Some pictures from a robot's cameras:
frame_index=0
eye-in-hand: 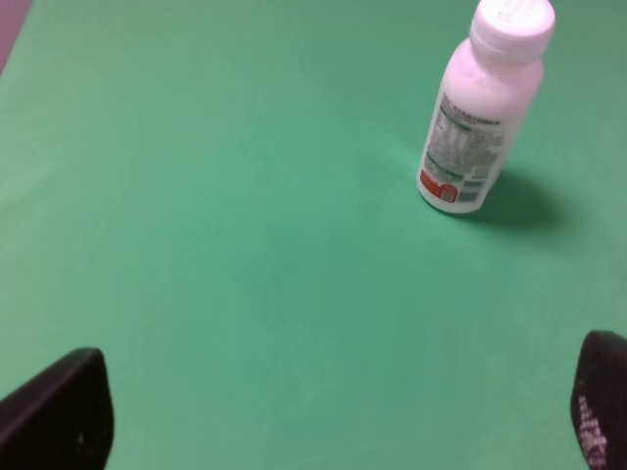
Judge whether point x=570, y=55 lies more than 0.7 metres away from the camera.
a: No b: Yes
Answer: a
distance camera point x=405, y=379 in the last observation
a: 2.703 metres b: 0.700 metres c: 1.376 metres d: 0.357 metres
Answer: d
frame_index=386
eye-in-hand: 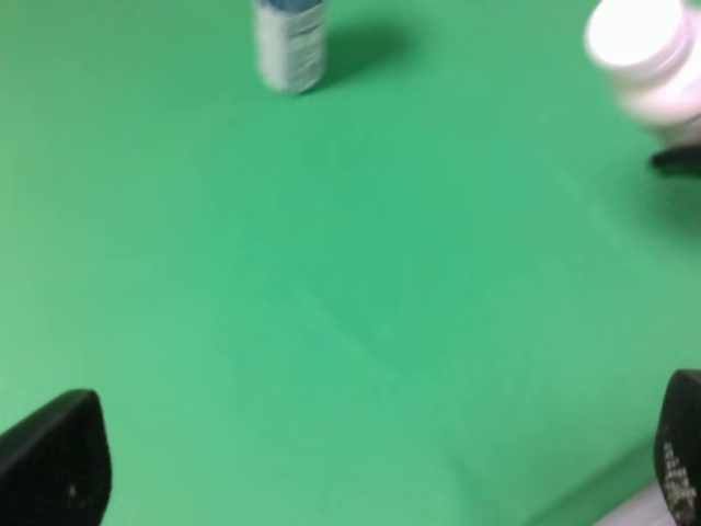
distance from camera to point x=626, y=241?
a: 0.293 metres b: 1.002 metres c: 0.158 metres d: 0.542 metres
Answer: d
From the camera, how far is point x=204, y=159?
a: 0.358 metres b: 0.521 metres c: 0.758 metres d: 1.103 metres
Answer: b
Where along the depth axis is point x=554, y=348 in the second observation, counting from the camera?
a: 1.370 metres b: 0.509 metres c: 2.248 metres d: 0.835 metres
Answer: b
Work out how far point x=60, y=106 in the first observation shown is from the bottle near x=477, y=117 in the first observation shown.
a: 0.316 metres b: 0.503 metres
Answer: a
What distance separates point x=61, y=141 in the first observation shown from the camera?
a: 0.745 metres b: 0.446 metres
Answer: b
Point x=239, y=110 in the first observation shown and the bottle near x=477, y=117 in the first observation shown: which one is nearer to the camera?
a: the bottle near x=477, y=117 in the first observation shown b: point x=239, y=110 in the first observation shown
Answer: a
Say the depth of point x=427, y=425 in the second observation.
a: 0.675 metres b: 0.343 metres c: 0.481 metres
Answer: c
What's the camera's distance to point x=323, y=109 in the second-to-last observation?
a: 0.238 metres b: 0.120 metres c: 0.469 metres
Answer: c
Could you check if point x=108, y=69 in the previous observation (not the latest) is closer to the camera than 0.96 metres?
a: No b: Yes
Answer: b
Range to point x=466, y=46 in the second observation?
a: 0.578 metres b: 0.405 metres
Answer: a
